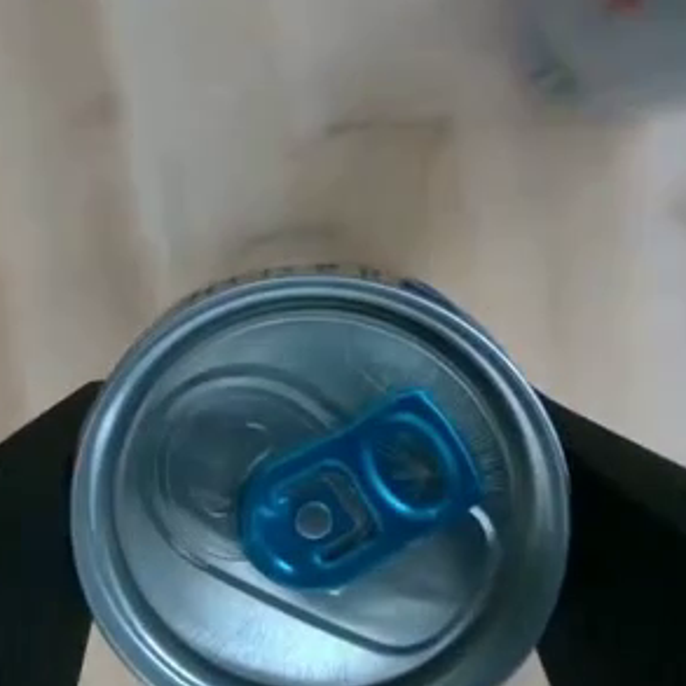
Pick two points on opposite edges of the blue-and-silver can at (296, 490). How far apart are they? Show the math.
Real span ~ 5.1 cm
Endpoints: (76, 490), (565, 490)
Span in the image = 565 - 76 = 489 px
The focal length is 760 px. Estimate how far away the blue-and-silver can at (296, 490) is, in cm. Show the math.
Depth = focal length * real span / span in the image = 760 * 5.1 / 489 = 7.9 cm
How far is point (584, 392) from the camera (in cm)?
20.1
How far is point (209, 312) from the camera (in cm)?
7.8
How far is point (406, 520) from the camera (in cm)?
7.7
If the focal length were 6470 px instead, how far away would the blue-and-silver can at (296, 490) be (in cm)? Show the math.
Depth = focal length * real span / span in the image = 6470 * 5.1 / 489 = 67.5 cm
